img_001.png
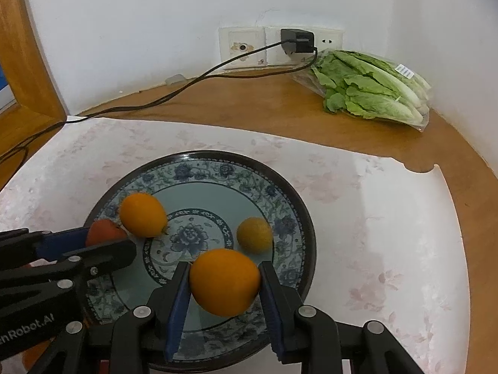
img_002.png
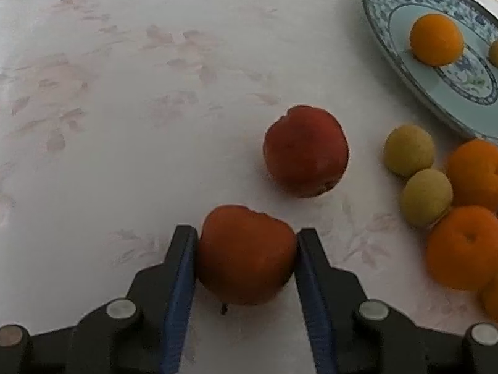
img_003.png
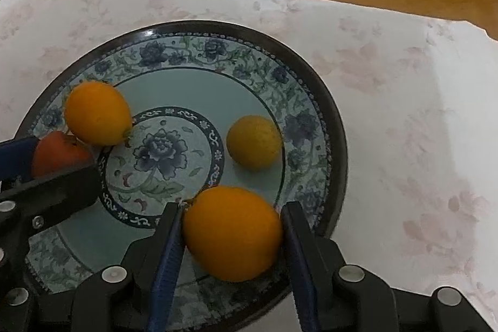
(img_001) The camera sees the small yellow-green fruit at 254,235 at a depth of 14.7 cm.
